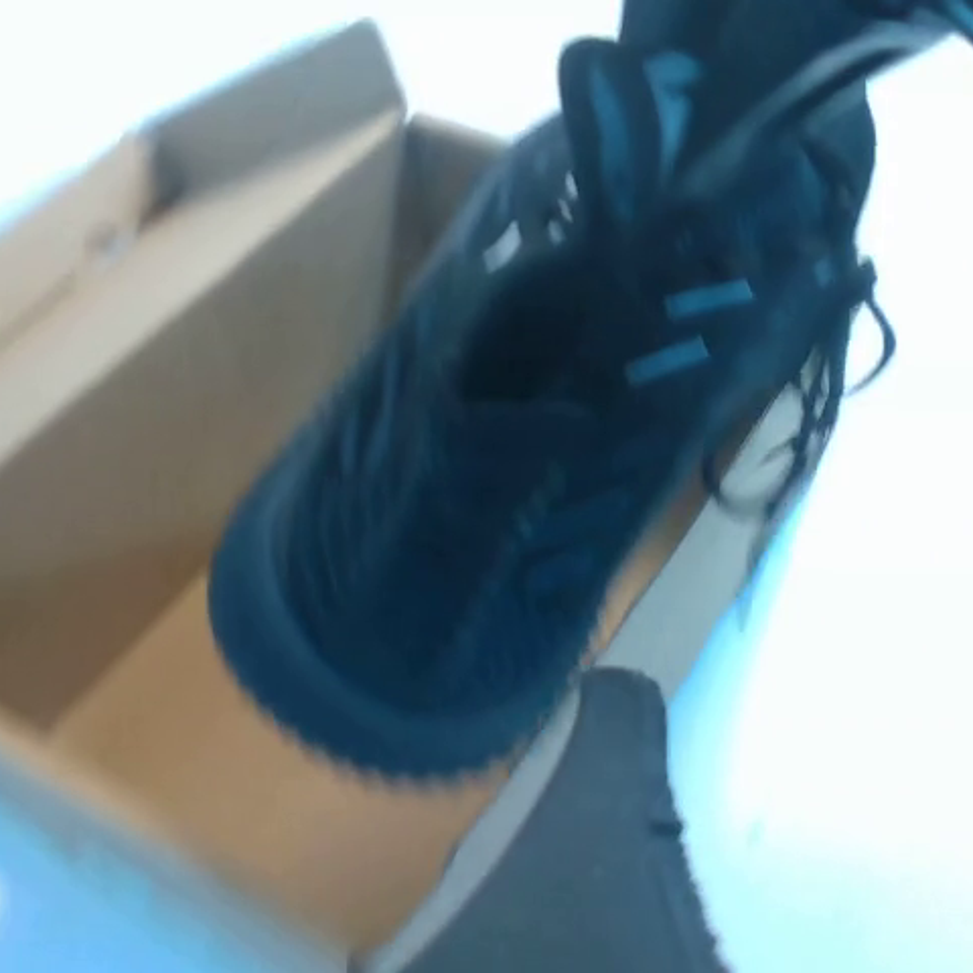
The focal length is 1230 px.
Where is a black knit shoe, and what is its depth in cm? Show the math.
Position in the image: (416, 566)
Edges: (334, 755), (770, 148)
Size in pixels = √((770 - 334)² + (755 - 148)²) = 747 px
Real size ≈ 15.8 cm
Depth = focal length × real size / size in pixels = 1230 × 15.8 / 747 = 26.0 cm
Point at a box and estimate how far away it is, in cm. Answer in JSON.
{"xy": [128, 353], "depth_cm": 45.4}
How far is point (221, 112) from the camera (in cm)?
59.7
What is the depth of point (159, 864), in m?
0.323
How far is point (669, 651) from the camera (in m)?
0.442
